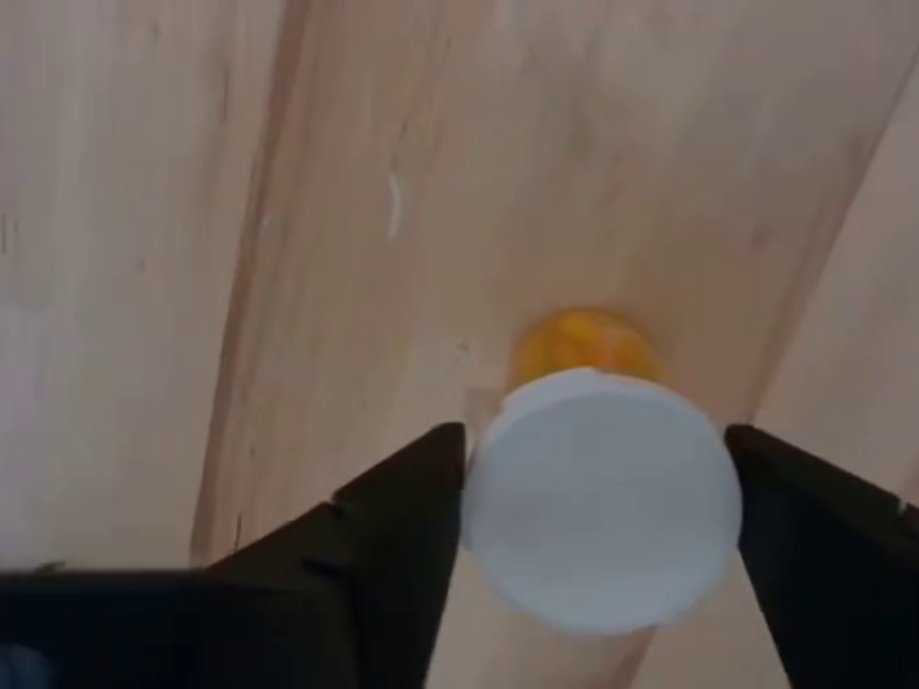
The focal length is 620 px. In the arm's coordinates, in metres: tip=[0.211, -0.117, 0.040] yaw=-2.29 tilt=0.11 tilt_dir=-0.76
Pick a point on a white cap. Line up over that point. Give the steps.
White cap: at (602, 494)
Going straight down, the gripper lands at: (602, 459)
Gap right in the picture ≈ -0.002 m
Gap up in the picture ≈ 0.002 m
Picture right, in the arm's axes = (cos(yaw), sin(yaw)) = (cos(-2.29), sin(-2.29)) = (-0.659, -0.752)
Picture up, in the arm's axes = (-sin(yaw), cos(yaw)) = (0.752, -0.659)
Move = gap right × picture right + gap up × picture up = -0.002 × (-0.659, -0.752) + 0.002 × (0.752, -0.659) = (0.003, 0.000) m
Target = tip + move = (0.211, -0.117) + (0.003, 0.000) = (0.214, -0.117) m
Length of the move = √(0.003² + 0.000²) = 0.003 m
Lined up before moving (within 0.02 m)? 0.003 < 0.02, so yes
